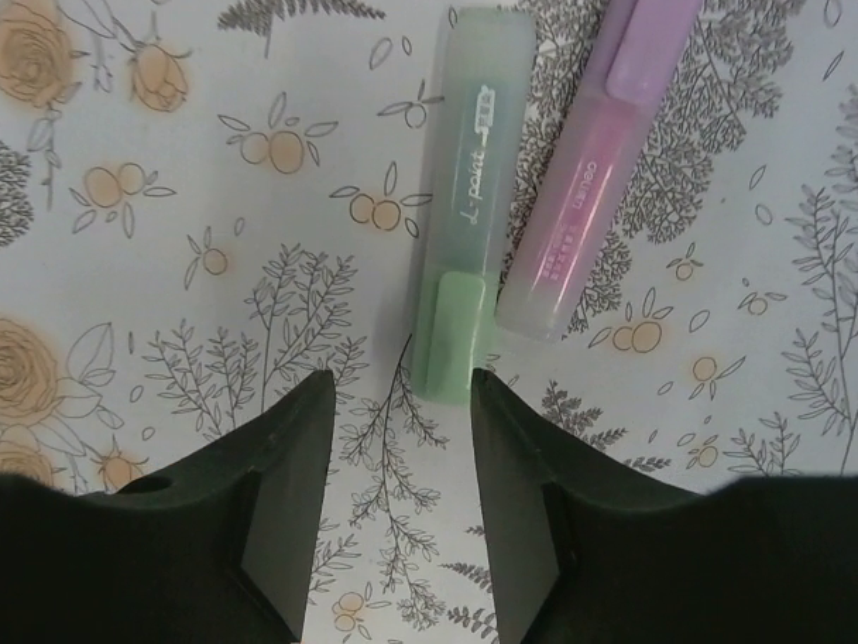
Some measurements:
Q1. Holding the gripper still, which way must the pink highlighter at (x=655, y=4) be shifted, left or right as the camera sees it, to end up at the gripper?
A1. Left.

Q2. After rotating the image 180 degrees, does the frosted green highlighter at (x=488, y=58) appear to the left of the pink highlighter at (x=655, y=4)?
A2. No.

